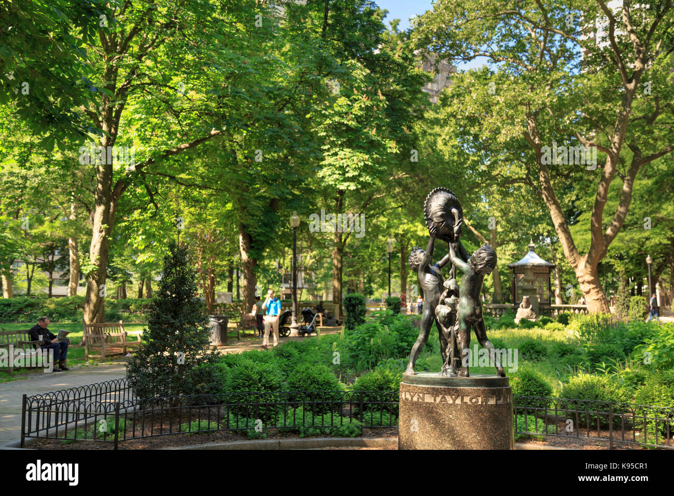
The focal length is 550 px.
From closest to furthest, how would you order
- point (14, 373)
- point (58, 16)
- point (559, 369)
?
point (58, 16) < point (559, 369) < point (14, 373)

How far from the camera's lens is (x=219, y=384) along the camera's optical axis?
845cm

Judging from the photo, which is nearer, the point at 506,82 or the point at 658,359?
the point at 658,359

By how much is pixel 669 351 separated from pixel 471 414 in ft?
17.0

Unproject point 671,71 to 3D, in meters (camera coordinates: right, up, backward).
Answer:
(13.62, 7.18, -22.25)

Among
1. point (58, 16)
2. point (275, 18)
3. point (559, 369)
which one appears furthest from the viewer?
point (275, 18)

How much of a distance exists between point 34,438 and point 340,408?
4074mm

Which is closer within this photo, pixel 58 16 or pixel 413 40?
pixel 58 16

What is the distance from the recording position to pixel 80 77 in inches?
395

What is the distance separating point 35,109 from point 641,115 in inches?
961

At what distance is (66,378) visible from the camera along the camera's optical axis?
42.4 ft

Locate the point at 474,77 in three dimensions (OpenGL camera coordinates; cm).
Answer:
(545, 674, -2161)

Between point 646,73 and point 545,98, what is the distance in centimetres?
457

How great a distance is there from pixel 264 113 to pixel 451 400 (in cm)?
1431

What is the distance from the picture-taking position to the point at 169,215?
2289 cm

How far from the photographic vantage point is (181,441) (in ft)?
23.7

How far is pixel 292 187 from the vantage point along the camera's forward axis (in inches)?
989

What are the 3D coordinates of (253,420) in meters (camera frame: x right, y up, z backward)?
(-1.24, -2.57, -8.14)

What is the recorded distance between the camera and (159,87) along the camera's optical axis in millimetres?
17875

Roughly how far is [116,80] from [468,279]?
48.4ft

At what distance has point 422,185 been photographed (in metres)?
29.7

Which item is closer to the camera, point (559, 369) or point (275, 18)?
point (559, 369)

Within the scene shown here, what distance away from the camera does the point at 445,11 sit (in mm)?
21656
